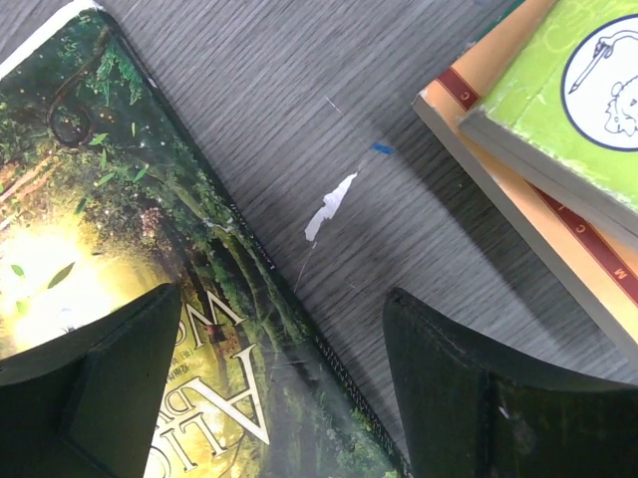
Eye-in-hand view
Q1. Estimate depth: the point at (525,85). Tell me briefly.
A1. Close to 8.2 cm.

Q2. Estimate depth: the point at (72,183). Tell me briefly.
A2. Close to 15.1 cm.

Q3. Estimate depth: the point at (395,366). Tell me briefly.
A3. Close to 13.6 cm.

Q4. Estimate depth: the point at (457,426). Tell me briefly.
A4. Close to 8.8 cm.

